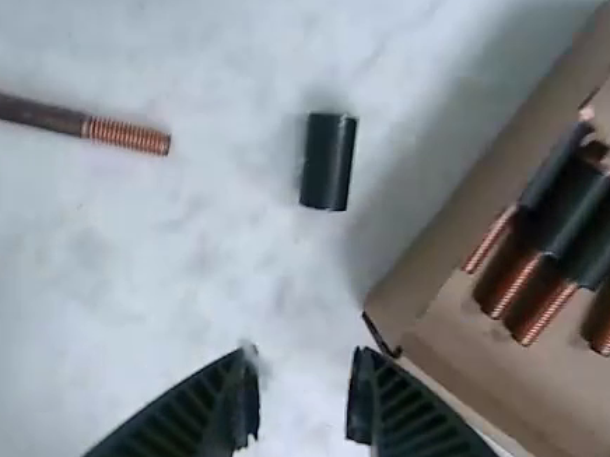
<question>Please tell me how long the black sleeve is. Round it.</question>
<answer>Around 3 centimetres.</answer>
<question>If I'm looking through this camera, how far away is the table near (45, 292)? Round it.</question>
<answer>Around 23 centimetres.</answer>
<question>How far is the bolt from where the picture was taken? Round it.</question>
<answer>Around 21 centimetres.</answer>
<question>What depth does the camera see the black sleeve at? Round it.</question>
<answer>Around 21 centimetres.</answer>
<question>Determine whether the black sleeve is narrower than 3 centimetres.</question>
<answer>Yes.</answer>
